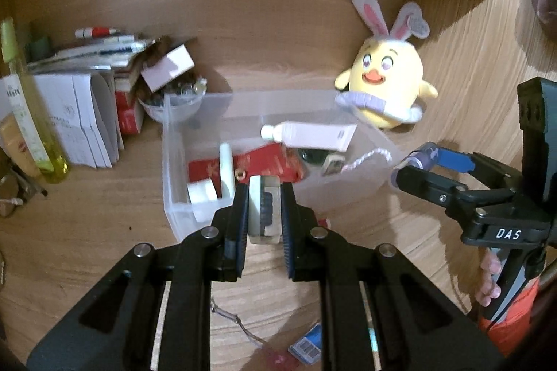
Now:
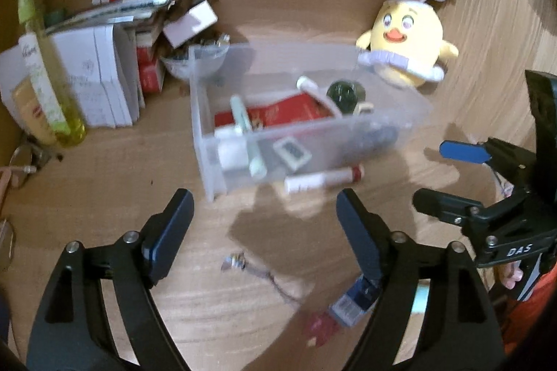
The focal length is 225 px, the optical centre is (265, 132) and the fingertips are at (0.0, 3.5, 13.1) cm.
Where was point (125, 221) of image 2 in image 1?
[107, 262]
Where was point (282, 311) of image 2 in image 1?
[248, 349]
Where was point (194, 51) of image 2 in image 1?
[169, 99]
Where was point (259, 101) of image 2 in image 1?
[234, 148]
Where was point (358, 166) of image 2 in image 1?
[325, 219]
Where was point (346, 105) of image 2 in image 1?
[317, 155]
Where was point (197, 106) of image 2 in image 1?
[168, 161]
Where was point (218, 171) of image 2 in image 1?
[188, 224]
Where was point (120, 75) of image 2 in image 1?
[99, 122]
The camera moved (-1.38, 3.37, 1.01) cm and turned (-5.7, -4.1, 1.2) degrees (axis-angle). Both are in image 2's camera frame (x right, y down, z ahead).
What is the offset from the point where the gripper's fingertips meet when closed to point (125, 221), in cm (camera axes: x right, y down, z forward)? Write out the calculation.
Same point in image 1: (107, 262)
Lens distortion: too large to triangulate
Estimated depth ≈ 16.4 cm
Right of the camera ≈ -12.7 cm
Down from the camera ≈ 8.1 cm
Offset = (right, down, depth) - fingertips = (-12.7, 8.1, 16.4) - (0.0, 3.5, 13.1) = (-12.7, 4.6, 3.3) cm
If I closed now, would that point be between the fingertips? no
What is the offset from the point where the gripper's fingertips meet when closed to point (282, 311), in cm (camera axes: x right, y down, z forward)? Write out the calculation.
Same point in image 1: (248, 349)
Lens distortion: too large to triangulate
Estimated depth ≈ 12.6 cm
Right of the camera ≈ 1.2 cm
Down from the camera ≈ 13.2 cm
Offset = (right, down, depth) - fingertips = (1.2, 13.2, 12.6) - (0.0, 3.5, 13.1) = (1.2, 9.7, -0.5) cm
If I closed now, would that point be between the fingertips? no
